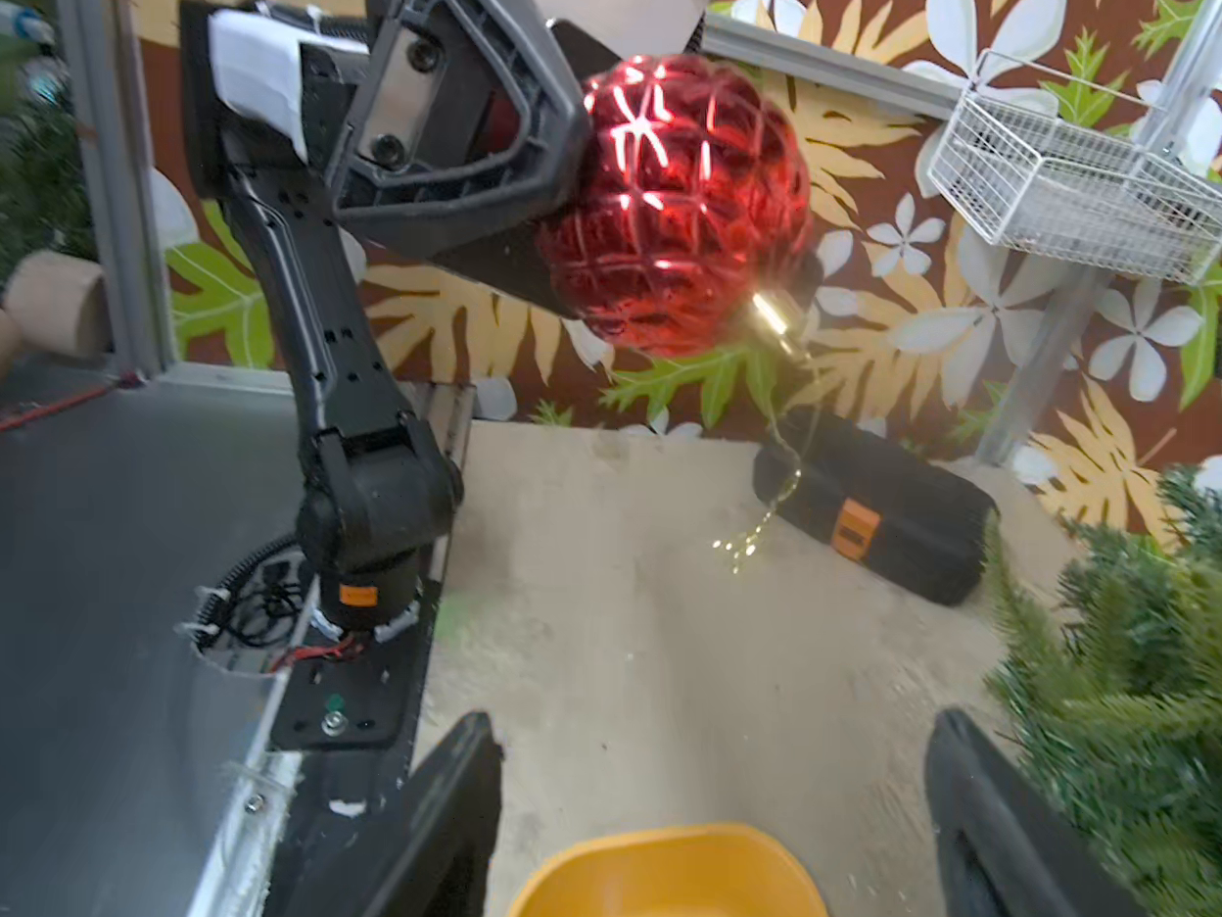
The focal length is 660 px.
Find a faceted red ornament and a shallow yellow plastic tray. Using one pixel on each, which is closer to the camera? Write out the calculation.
Faceted red ornament: at (679, 234), depth ~ 11.2 cm
Shallow yellow plastic tray: at (711, 895), depth ~ 37.7 cm
Depths: 11.2 < 37.7
Closer to the camera: faceted red ornament
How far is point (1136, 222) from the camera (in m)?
0.636
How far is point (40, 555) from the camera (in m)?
0.456
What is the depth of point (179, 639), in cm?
43.4
